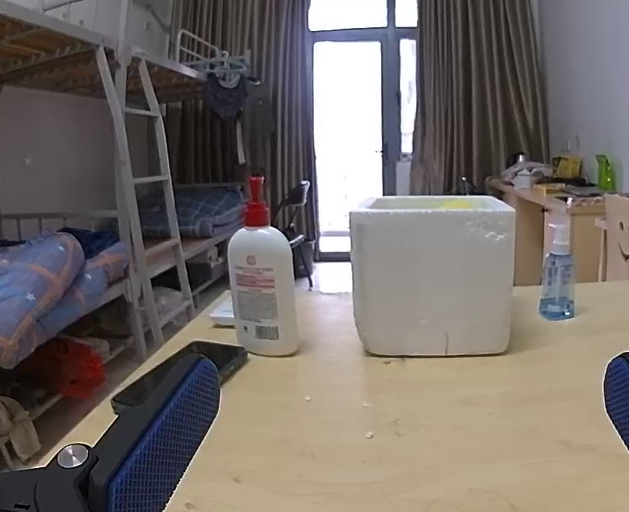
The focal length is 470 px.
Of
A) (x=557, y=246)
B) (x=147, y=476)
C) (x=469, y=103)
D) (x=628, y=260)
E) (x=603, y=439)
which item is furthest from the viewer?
(x=469, y=103)

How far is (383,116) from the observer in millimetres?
3888

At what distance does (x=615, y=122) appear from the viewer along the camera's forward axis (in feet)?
7.090

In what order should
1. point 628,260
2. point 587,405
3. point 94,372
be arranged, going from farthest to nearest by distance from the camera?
point 94,372
point 628,260
point 587,405

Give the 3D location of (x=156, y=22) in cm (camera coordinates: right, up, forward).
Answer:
(-154.7, 205.8, 373.7)

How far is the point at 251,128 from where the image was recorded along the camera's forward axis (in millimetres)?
3598

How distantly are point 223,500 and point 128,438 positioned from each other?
0.245 meters

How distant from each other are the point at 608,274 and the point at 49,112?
125.18 inches

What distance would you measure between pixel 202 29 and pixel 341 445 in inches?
167.47

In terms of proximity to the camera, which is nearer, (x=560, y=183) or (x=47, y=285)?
(x=47, y=285)

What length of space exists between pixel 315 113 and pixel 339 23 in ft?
2.810

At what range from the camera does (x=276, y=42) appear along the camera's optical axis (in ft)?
12.294

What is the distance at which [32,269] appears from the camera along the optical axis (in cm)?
130.1

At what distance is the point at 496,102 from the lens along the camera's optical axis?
11.474 feet

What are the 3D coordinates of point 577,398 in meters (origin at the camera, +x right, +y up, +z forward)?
(0.233, -0.136, 0.363)

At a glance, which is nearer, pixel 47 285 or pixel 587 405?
pixel 587 405

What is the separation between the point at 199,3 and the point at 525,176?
128.10 inches

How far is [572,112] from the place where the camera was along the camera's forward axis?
2.841 meters

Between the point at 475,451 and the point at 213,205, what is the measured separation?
10.976ft

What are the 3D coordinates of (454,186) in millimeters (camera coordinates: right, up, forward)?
(1140, 570, 3676)

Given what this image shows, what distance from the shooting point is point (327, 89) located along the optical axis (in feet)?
12.948

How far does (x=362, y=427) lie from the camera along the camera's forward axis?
0.373m

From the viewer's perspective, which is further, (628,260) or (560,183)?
(560,183)
